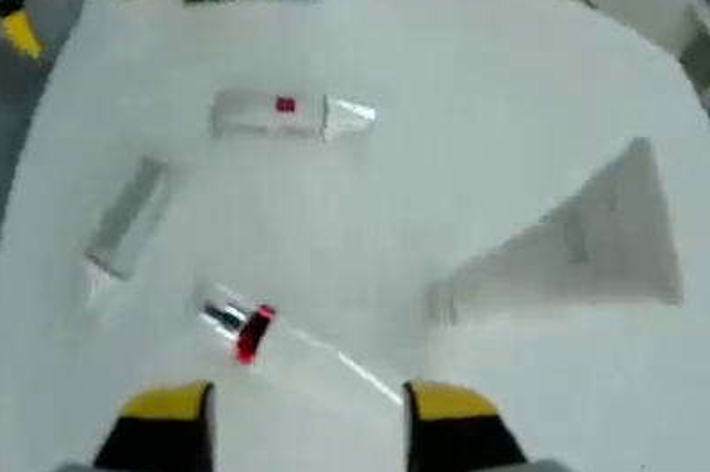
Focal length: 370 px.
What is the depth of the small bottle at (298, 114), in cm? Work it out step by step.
Actual span ≈ 12.1 cm
Edges: (212, 111), (373, 117)
Span in pixels = √((373 - 212)² + (117 - 111)²) = 161 px
Distance from the camera = focal length · actual span / span in pixels = 370 · 12.1 / 161 = 27.8 cm
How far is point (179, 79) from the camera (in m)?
0.301
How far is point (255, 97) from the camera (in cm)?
26.7
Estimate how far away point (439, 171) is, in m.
0.290
